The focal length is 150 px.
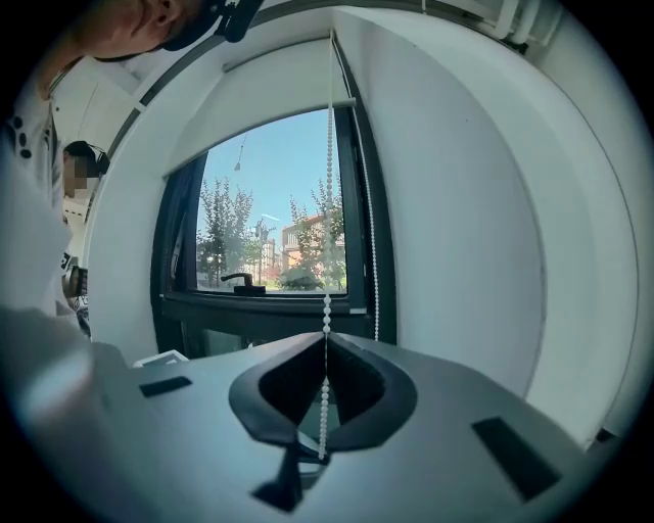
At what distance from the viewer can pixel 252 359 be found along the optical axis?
6.2 centimetres

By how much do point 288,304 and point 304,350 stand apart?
0.821 ft

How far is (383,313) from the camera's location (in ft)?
0.798

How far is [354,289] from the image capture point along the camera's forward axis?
28.9cm

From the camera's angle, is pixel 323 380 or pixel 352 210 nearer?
pixel 323 380

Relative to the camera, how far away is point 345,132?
331 millimetres

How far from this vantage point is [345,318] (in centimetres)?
29.9

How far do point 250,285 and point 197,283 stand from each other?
26.8 cm

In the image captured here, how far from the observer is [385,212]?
260mm

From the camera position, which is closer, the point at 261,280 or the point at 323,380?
the point at 323,380

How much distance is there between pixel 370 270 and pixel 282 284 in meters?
0.256

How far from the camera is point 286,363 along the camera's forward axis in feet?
0.213

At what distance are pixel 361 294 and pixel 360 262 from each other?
0.205 feet

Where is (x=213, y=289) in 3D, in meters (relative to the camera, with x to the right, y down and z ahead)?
(-0.411, 0.107, 0.473)

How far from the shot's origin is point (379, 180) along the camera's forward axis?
0.267 m

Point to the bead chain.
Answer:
(328,203)

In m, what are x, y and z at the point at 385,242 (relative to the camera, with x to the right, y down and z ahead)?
(0.099, -0.029, 0.255)

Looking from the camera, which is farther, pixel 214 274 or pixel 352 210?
pixel 214 274
